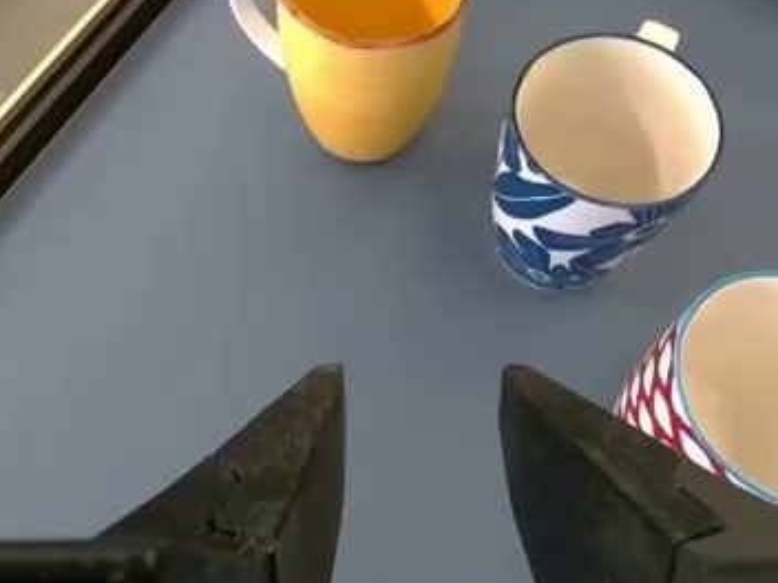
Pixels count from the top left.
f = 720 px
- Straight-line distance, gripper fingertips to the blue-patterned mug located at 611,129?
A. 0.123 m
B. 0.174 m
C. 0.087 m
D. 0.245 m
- D
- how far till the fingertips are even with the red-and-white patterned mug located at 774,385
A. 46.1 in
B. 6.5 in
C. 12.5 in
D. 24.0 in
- B
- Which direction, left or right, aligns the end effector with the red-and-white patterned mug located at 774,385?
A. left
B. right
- B
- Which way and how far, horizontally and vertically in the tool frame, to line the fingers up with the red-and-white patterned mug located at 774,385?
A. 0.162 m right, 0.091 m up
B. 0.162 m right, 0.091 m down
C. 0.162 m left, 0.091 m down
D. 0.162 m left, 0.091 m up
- B
